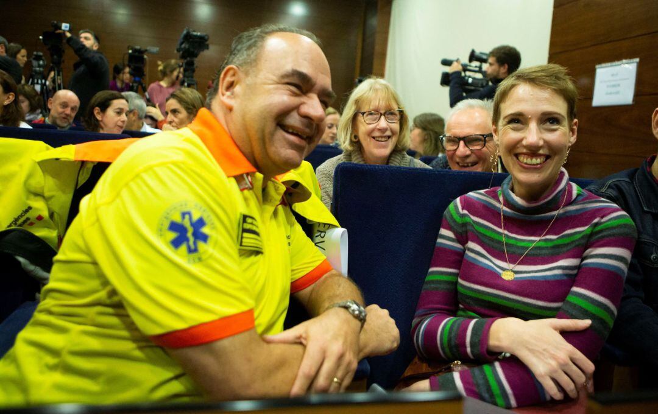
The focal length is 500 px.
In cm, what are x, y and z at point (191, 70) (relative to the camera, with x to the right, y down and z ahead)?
(-160, -158, 574)

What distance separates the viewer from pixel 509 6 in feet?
17.0

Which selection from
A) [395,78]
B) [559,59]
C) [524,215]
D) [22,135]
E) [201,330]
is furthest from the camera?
[395,78]

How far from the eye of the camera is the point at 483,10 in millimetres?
5695

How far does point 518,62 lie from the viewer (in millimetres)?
3844

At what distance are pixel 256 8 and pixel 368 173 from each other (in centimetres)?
879

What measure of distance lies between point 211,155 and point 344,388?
1.55 feet

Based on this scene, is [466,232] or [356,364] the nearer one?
[356,364]

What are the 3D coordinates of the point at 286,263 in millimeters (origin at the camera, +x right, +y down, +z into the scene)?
(-90, 120, 1042)

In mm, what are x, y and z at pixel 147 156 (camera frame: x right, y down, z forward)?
(-283, -78, 771)

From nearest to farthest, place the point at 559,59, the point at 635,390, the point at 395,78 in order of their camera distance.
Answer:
the point at 635,390 < the point at 559,59 < the point at 395,78

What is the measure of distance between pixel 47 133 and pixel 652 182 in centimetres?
189

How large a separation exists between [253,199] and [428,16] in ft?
22.4

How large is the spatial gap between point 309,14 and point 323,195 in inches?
323

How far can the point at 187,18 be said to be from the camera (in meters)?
9.02

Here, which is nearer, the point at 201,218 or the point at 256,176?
the point at 201,218

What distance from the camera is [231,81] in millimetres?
1020

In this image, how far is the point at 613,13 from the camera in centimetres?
326

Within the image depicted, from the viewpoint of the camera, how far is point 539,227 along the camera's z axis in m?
1.20

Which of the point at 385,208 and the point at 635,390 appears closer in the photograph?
the point at 635,390

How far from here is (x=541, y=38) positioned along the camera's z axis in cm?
444

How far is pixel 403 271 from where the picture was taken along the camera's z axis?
1.42 metres

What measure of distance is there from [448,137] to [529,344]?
1.28 metres
